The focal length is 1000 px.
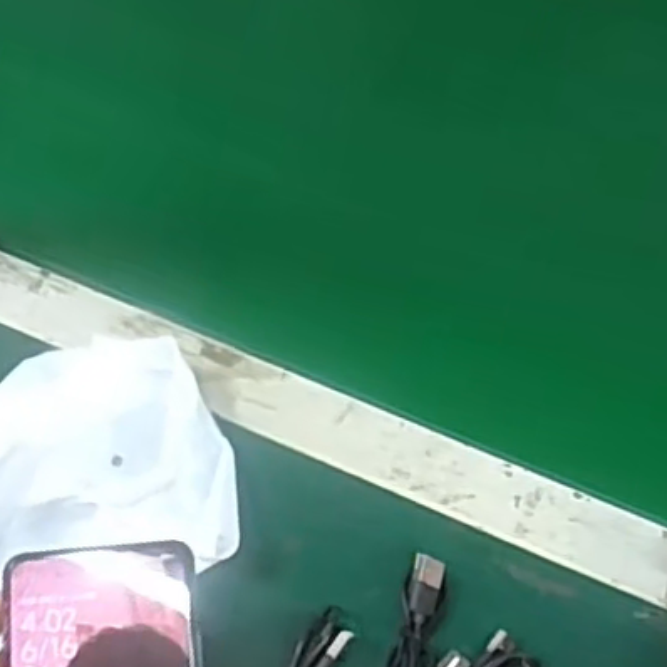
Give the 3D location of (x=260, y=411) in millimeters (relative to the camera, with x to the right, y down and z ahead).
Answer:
(-36, 41, 508)

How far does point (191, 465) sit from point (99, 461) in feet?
0.14

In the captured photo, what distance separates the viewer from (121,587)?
1.289 ft

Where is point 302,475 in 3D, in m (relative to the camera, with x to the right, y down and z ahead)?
(-0.015, 0.070, 0.487)

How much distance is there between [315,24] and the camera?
846 millimetres

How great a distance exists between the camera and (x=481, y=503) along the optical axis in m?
0.47

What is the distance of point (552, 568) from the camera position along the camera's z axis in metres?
0.45

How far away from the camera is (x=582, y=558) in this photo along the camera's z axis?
0.46 meters

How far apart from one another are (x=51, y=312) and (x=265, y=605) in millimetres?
198

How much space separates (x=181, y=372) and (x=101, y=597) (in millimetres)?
135

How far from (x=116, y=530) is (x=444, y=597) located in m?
0.16

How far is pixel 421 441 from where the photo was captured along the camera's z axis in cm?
49.3

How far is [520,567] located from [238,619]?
133 mm

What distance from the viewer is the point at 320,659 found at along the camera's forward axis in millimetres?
424

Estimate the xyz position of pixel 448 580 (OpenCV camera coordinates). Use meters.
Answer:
(0.053, 0.115, 0.451)

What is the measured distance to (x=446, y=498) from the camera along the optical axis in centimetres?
47.8

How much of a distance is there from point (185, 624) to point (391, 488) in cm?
13.4

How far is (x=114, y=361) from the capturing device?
48.9cm
